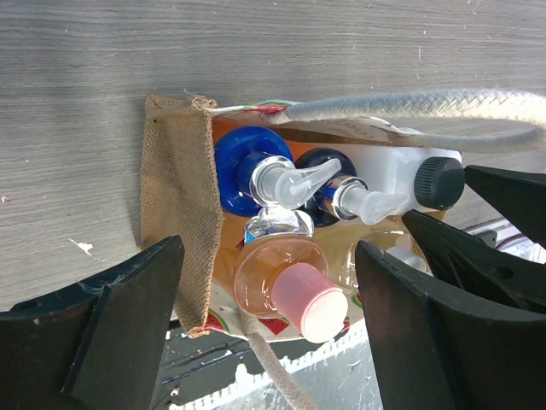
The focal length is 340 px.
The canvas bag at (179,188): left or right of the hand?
Left.
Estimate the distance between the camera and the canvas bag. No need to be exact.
238 millimetres.
